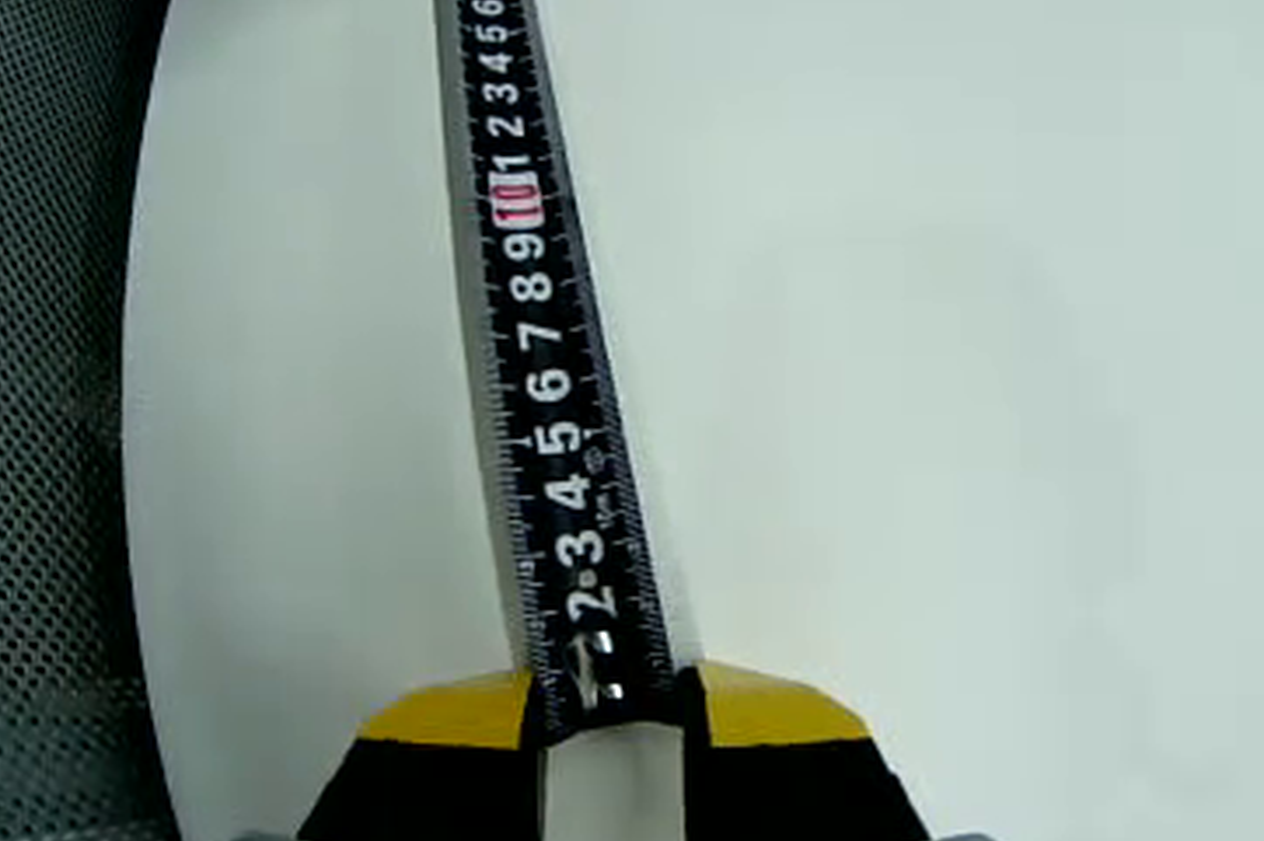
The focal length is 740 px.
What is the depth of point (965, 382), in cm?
14.3
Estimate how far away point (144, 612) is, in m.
0.133
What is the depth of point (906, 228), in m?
0.156
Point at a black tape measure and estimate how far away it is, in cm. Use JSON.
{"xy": [560, 479], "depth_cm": 13.1}
